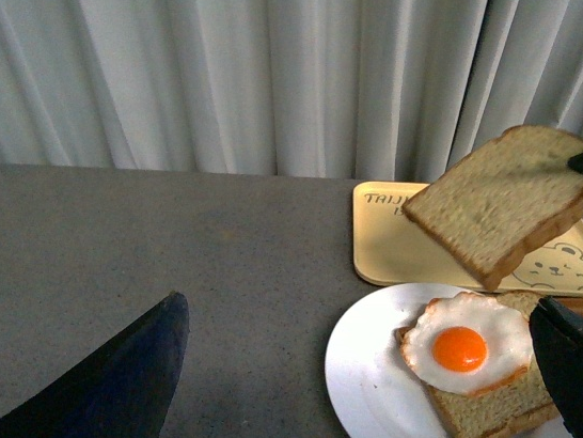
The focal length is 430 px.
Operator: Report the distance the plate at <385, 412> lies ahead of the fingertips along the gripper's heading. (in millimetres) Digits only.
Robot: 139
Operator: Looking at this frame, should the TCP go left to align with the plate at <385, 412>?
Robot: No
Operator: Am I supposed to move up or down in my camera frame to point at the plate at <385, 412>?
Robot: down
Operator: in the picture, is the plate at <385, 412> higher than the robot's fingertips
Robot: No
